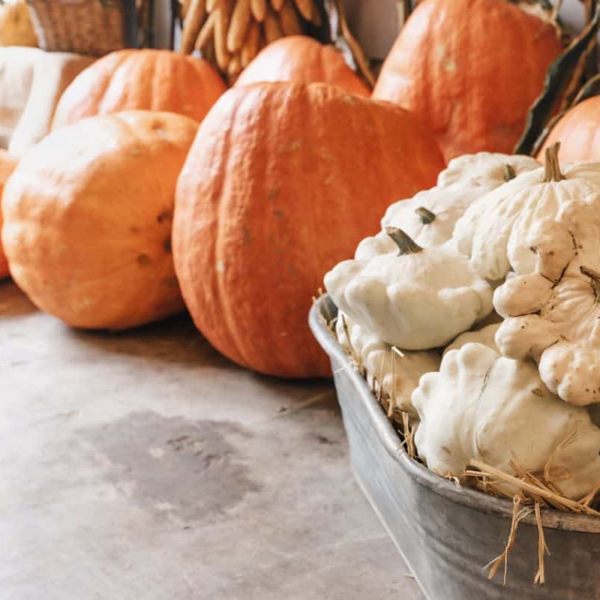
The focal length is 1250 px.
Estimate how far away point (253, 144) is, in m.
1.69
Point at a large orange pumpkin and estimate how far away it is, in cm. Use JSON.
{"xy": [286, 211], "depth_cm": 167.6}
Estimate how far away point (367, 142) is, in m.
1.73
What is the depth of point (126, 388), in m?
1.80
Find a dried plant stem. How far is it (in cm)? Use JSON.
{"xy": [532, 488], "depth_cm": 98.6}
